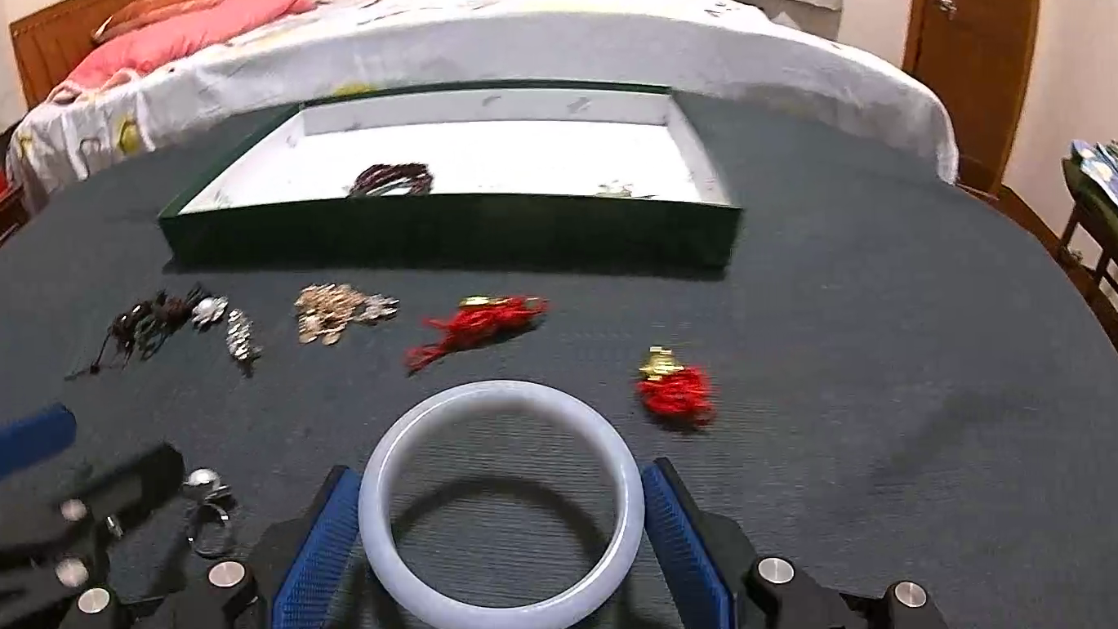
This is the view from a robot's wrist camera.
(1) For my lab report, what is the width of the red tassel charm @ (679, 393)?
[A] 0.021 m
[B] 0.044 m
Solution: [A]
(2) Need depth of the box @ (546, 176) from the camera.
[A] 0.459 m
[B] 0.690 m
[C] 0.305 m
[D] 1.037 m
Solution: [C]
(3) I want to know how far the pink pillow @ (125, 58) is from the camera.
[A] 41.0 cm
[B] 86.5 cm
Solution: [B]
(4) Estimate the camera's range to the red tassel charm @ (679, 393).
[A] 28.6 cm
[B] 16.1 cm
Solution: [B]
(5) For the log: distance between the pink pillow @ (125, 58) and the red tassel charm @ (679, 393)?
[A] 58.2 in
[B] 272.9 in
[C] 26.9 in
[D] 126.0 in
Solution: [A]
